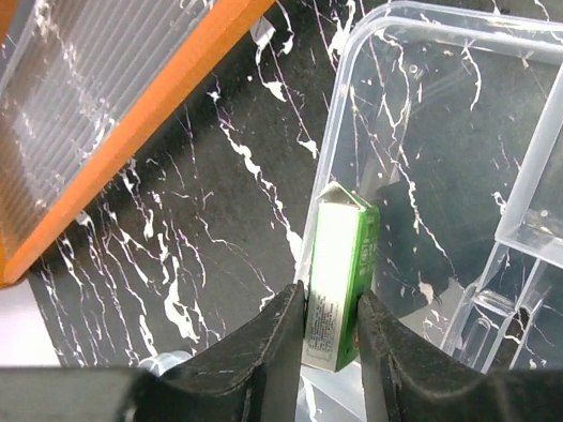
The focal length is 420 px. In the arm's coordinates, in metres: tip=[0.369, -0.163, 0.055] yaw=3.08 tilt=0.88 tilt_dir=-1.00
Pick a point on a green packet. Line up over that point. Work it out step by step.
Green packet: pixel (346, 234)
Where the gripper would land: (329, 296)
Error right in the image ≈ 0.009 m
Error up in the image ≈ 0.024 m
Image right, in the arm's axes = (cos(yaw), sin(yaw)) = (cos(3.08), sin(3.08)) = (-0.998, 0.062)
Image up, in the arm's axes = (-sin(yaw), cos(yaw)) = (-0.062, -0.998)
Move = error right * image right + error up * image up = 0.009 * (-0.998, 0.062) + 0.024 * (-0.062, -0.998) = (-0.010, -0.023) m
New position = tip + move = (0.369, -0.163) + (-0.010, -0.023) = (0.359, -0.186) m
Length of the move = sqrt((-0.010)^2 + (-0.023)^2) = 0.025 m
Already lined up (within 0.02 m)? 0.025 >= 0.02, so no
